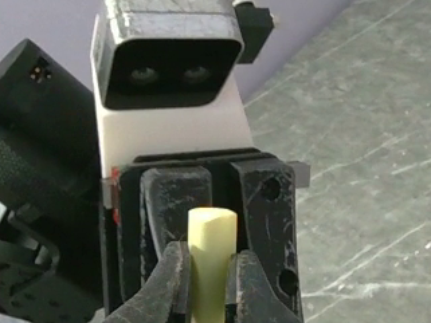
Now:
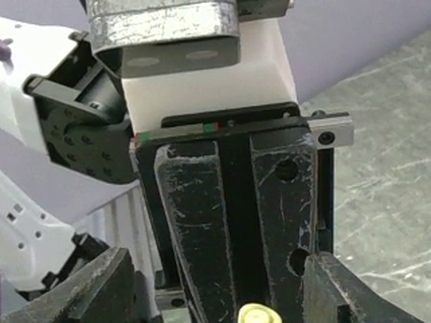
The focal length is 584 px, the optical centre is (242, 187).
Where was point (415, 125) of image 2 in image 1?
[314, 136]
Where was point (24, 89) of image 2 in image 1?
moved
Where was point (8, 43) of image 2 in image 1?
moved
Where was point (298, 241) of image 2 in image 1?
moved
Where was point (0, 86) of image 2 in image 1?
moved
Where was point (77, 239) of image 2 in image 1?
out of view
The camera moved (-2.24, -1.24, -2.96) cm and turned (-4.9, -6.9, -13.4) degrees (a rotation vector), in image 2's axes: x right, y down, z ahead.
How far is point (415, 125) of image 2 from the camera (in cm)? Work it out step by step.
Same point in image 1: (314, 136)
Lens distortion: small
Corrected for the turn = (314, 136) rotated by (4.9, 6.9, 13.4) degrees = (404, 111)
Shift in y = 111 - 125 = -14 px
Pixels from centre = 111 - 187 = -76 px
Depth = (focal length * move down - pixels from centre * move ahead) / shift = (584 * (-1.24) - (-76) * (-2.96)) / (-14) = (-724.16 - 224.96) / (-14) = -949.12 / (-14) = 67.8 cm
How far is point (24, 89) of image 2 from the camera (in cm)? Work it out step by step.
Same point in image 1: it moved, so can't triangulate
Estimated depth ~ 31.6 cm
